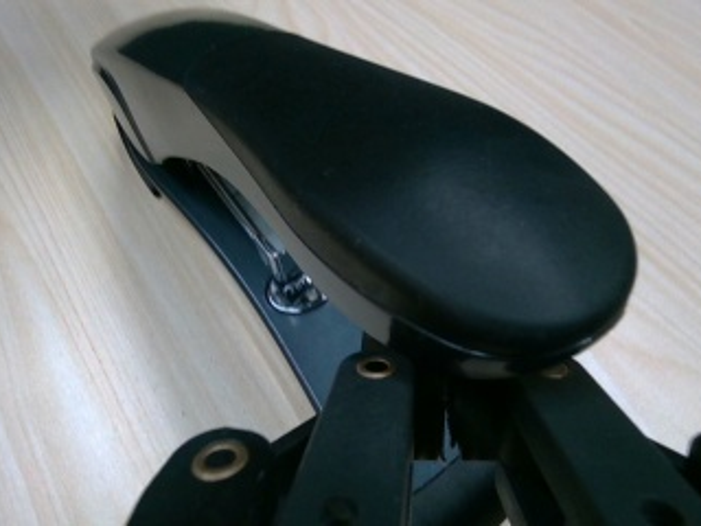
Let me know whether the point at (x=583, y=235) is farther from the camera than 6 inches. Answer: No
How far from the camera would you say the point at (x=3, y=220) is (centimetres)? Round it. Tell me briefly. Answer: Along the camera's viewing axis, the point at (x=3, y=220) is 23 centimetres out.
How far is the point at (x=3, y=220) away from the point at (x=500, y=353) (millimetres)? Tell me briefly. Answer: Measured point to point, the point at (x=3, y=220) and the point at (x=500, y=353) are 240 millimetres apart.
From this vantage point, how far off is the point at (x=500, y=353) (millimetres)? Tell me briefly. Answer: The point at (x=500, y=353) sits 64 millimetres from the camera.
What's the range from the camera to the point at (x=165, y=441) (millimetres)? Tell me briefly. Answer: The point at (x=165, y=441) sits 175 millimetres from the camera.
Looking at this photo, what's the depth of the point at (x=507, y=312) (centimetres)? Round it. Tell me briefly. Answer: The point at (x=507, y=312) has a depth from the camera of 6 centimetres.
